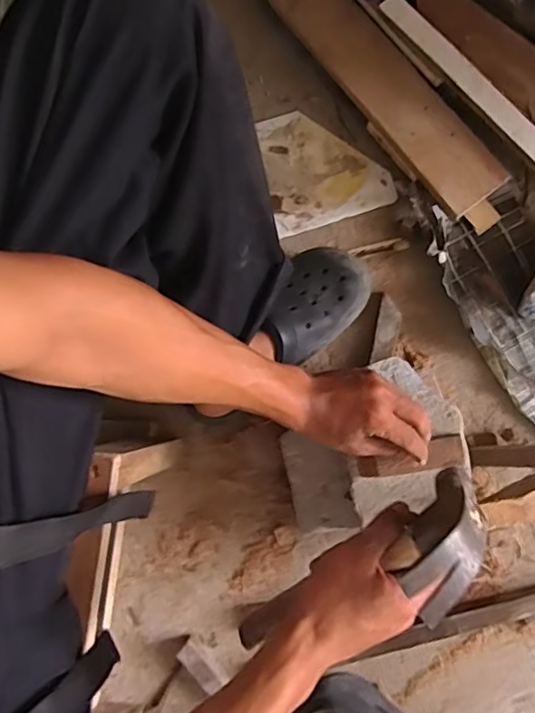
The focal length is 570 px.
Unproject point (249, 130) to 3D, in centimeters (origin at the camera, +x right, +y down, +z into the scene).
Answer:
(-1.3, -19.7, 46.6)

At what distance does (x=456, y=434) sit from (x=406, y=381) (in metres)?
0.08

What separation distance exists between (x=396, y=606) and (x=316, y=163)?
1.868 feet

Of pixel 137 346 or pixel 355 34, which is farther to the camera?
pixel 355 34

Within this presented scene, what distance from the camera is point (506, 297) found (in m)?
0.72

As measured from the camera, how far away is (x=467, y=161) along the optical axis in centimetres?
70.2

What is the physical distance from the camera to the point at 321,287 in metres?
0.69

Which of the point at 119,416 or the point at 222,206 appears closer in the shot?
the point at 222,206

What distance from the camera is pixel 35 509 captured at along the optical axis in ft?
1.42

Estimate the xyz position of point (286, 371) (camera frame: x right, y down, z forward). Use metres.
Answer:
(0.021, 0.007, 0.512)

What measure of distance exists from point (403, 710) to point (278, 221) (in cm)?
60.2

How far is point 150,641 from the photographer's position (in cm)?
75.6

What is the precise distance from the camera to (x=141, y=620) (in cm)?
75.9

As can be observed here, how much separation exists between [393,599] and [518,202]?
561mm

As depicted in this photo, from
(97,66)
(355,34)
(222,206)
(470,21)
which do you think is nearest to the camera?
(97,66)

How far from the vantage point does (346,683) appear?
2.253ft

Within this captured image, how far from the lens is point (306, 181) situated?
30.30 inches

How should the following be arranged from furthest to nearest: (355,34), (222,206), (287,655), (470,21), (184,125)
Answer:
1. (355,34)
2. (470,21)
3. (222,206)
4. (287,655)
5. (184,125)

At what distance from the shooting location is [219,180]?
453 millimetres

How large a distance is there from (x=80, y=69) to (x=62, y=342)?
0.16 metres

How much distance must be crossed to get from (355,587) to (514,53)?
26.44 inches

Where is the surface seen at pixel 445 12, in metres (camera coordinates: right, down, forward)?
(0.247, -0.478, 0.695)

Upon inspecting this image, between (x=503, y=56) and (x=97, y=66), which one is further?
(x=503, y=56)
